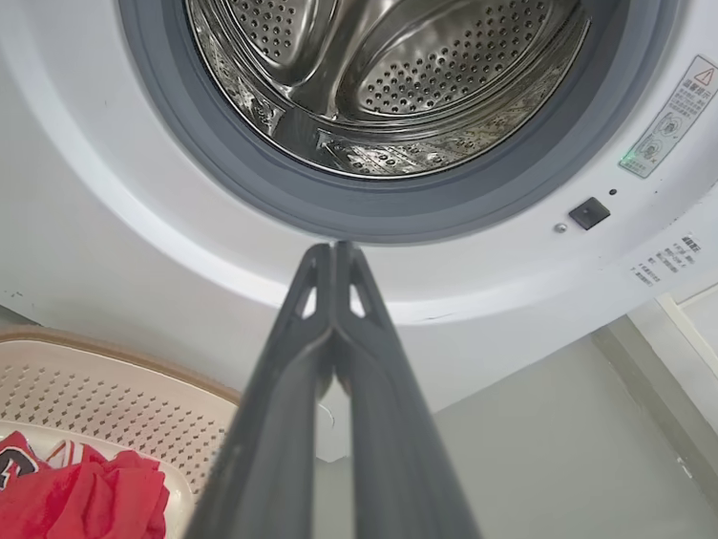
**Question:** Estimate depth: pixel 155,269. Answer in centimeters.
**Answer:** Approximately 41.6 centimeters.

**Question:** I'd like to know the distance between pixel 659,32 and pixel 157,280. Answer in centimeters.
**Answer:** Straight line: 42.2 centimeters.

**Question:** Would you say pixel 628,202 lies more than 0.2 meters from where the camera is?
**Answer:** yes

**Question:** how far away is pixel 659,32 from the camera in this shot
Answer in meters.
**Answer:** Roughly 0.270 meters from the viewpoint.

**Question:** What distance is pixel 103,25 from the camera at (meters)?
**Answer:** Roughly 0.294 meters from the viewpoint.

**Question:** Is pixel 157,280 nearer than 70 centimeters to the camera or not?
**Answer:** yes

